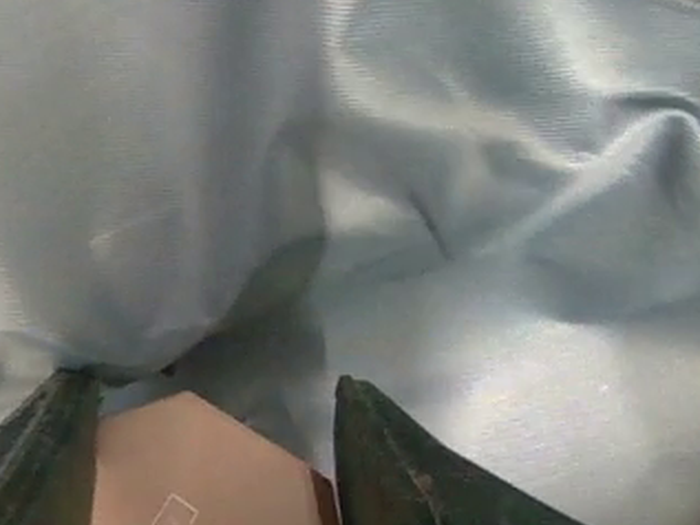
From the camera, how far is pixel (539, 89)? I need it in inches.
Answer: 4.5
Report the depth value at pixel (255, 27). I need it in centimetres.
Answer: 11.3
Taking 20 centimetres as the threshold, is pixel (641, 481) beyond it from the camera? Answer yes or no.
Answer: No.
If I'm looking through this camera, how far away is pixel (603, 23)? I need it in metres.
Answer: 0.109
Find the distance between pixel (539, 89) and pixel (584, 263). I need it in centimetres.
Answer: 3.2
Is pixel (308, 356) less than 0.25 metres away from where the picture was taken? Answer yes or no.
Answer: Yes.
